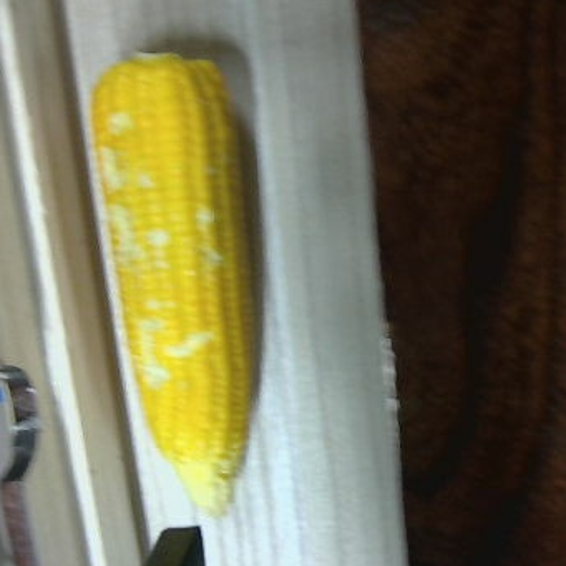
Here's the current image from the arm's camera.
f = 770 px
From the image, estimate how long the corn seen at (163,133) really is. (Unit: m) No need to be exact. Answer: 0.18 meters
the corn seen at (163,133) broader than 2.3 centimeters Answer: Yes
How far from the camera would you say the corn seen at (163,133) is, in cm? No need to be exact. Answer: 25 centimeters
